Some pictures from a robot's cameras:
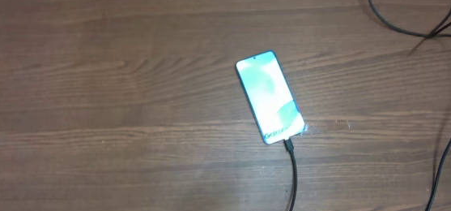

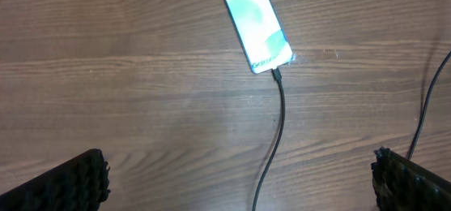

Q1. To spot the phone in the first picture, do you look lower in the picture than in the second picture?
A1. yes

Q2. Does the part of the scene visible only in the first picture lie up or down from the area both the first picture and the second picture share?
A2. up

